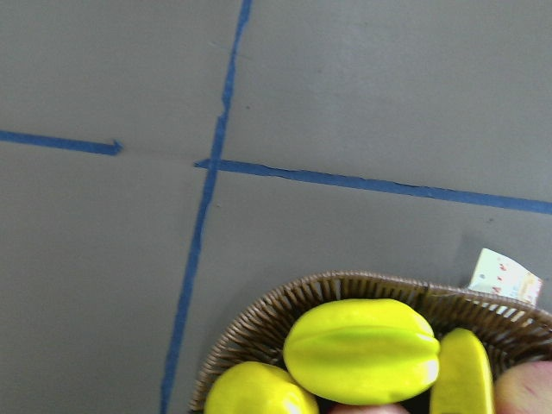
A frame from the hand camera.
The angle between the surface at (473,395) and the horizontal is 42 deg.
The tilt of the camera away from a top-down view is 11 deg.
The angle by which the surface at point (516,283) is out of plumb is 56 deg.
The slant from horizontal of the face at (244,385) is 41 deg.
